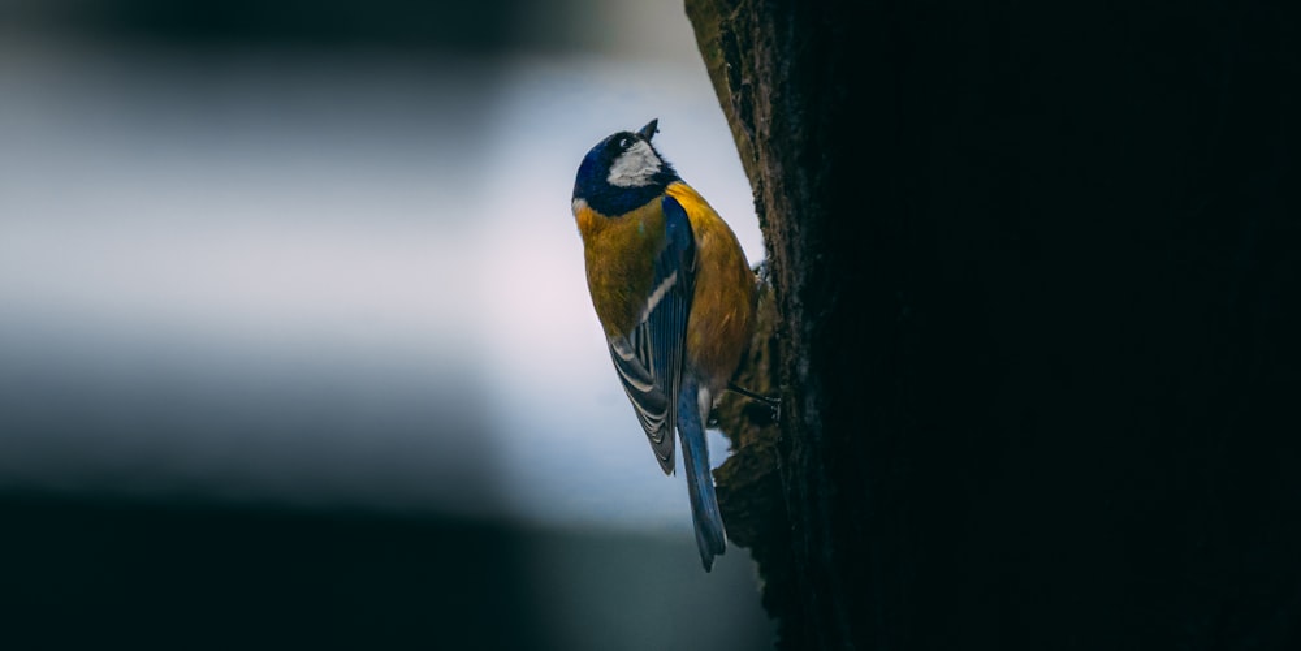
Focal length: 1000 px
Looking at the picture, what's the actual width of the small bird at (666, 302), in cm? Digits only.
4.6
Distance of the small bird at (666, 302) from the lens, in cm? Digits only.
29.2
